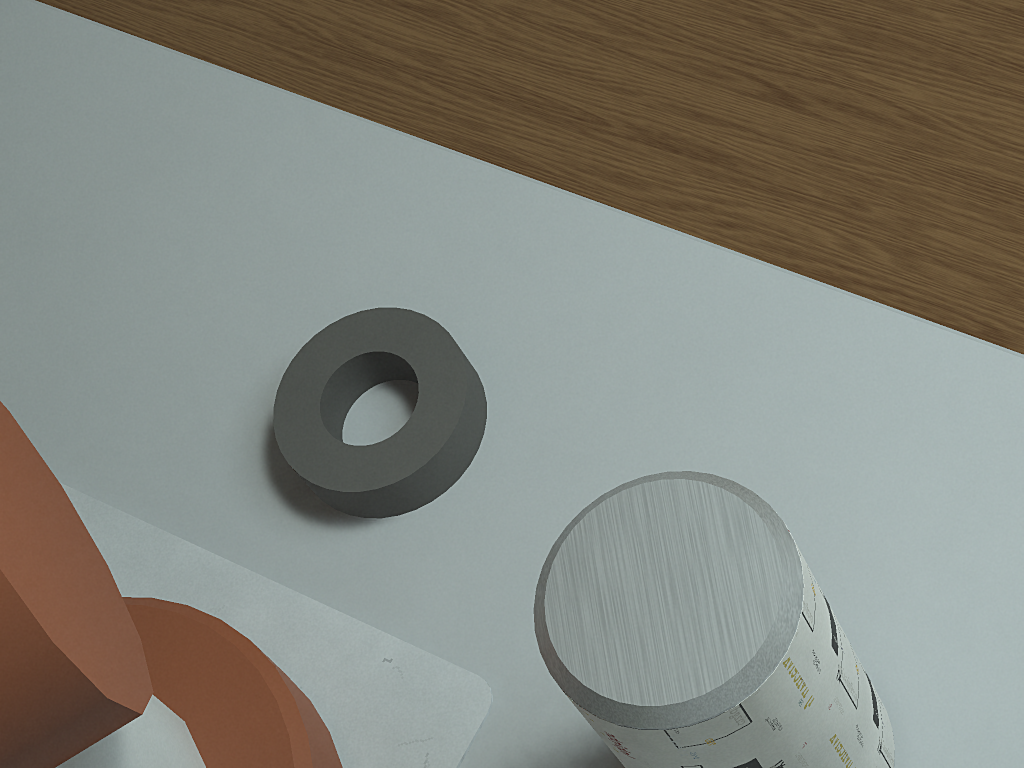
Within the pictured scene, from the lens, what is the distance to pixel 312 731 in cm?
74.8

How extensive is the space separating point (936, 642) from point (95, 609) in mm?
235

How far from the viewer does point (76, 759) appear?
665 mm

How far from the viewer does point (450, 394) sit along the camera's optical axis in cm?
79.3

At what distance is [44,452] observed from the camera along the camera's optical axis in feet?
2.804

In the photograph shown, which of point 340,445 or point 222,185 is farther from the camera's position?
point 222,185

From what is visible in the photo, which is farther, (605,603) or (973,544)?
(973,544)

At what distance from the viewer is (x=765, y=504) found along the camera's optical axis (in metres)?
0.631

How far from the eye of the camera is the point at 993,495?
744 millimetres

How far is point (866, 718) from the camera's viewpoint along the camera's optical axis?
26.78 inches

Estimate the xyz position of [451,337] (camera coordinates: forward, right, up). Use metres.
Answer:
(0.803, -0.018, 0.014)

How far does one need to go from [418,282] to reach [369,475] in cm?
7.9

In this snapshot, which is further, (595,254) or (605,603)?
(595,254)

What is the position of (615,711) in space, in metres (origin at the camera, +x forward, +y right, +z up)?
(0.617, 0.024, -0.076)

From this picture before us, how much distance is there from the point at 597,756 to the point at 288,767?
8.7 centimetres

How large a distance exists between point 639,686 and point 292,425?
0.221 meters

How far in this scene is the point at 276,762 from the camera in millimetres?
734
